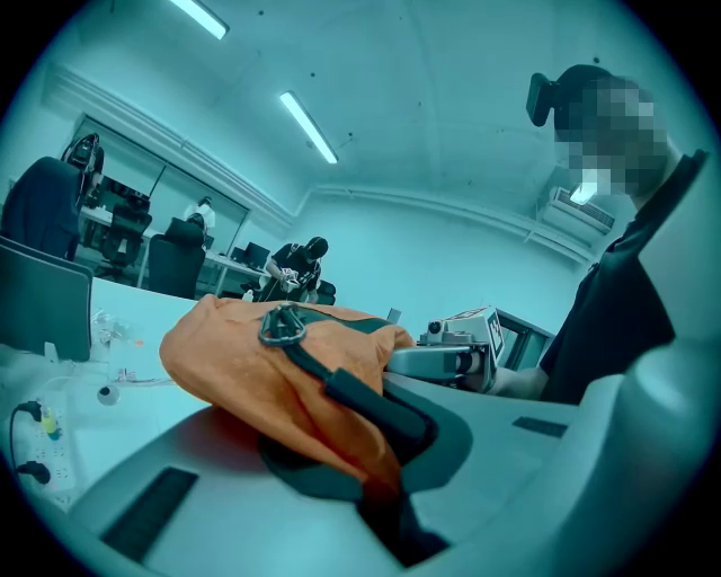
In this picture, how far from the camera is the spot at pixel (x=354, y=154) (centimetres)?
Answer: 249.4
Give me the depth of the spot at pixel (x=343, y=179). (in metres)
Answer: 3.166
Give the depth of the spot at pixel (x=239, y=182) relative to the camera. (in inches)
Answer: 85.5
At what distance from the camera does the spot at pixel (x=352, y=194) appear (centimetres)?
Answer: 293.9
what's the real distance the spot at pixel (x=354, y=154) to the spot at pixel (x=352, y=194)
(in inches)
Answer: 27.9
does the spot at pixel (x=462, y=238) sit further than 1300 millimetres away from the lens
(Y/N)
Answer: Y
